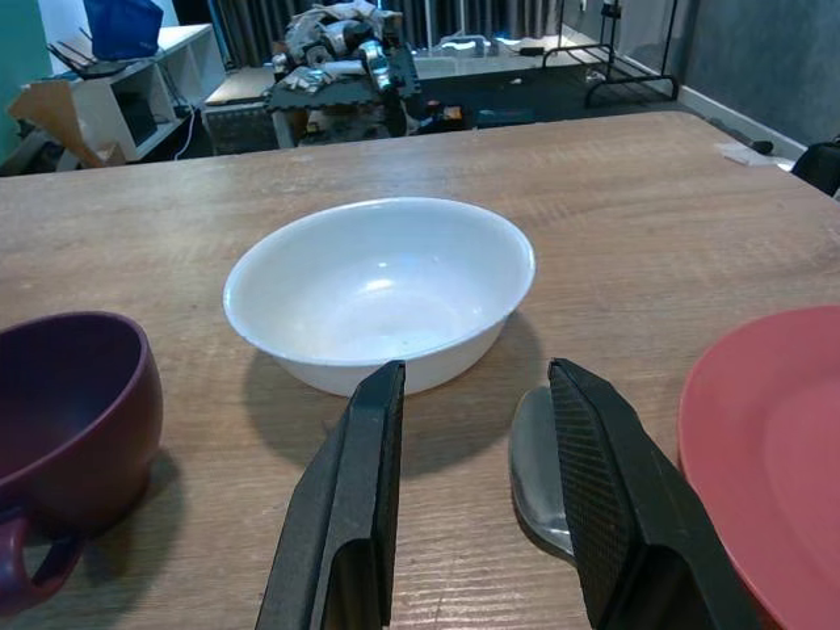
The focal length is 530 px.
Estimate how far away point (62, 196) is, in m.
0.54
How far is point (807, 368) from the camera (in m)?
0.24
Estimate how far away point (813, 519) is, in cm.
18.9
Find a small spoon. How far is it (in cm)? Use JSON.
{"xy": [538, 460], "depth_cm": 20.0}
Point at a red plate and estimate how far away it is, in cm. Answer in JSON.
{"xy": [768, 446], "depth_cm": 21.3}
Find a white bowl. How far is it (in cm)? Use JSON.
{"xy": [382, 284], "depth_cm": 32.6}
